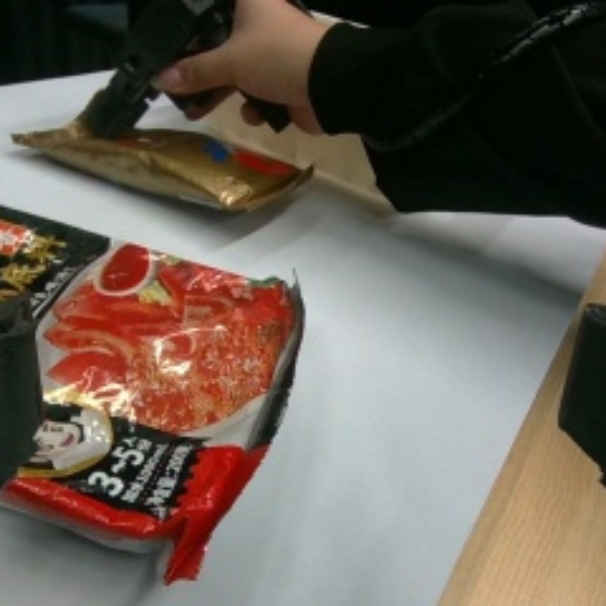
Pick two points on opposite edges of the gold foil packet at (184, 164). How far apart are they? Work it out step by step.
Real span ≈ 18.7 cm
Endpoints: (32, 131), (294, 189)
Span in the image = √((294 - 32)² + (189 - 131)²) = 268 px
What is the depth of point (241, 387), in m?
0.188
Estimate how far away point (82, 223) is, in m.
0.323
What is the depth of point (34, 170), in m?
0.371
